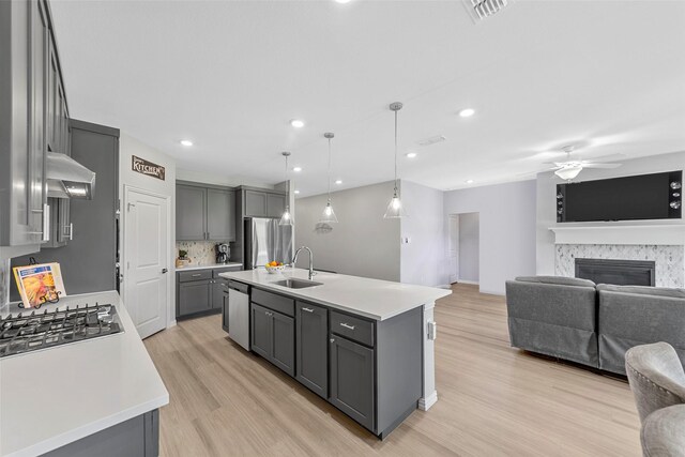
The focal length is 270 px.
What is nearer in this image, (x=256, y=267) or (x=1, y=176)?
(x=1, y=176)

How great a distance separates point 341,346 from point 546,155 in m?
4.48

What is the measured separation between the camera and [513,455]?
1.75 meters

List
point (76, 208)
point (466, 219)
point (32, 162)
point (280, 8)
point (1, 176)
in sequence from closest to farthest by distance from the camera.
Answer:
point (1, 176), point (32, 162), point (280, 8), point (76, 208), point (466, 219)

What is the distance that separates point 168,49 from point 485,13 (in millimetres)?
1967

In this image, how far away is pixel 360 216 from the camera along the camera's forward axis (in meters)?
6.87

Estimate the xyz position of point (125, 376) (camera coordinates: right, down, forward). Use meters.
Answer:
(-0.81, 0.55, 1.02)

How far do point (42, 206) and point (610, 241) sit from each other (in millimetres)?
6901

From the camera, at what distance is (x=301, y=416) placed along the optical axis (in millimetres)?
2127

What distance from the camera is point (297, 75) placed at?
2.10m

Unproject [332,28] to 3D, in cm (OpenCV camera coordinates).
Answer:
(-6, -120, 163)

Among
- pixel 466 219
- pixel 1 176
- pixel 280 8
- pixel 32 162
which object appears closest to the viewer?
pixel 1 176

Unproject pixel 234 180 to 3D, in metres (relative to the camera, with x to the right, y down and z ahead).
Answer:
(-2.30, -1.03, 5.80)

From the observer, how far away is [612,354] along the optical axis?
8.70ft

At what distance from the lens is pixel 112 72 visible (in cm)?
204

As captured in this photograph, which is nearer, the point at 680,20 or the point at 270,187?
the point at 680,20

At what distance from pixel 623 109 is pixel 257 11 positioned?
11.6 feet

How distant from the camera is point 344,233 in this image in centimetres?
729

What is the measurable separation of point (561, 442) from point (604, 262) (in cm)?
445

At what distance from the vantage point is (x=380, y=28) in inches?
64.2

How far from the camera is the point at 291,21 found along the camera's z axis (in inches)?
62.3

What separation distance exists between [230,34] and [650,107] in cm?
388
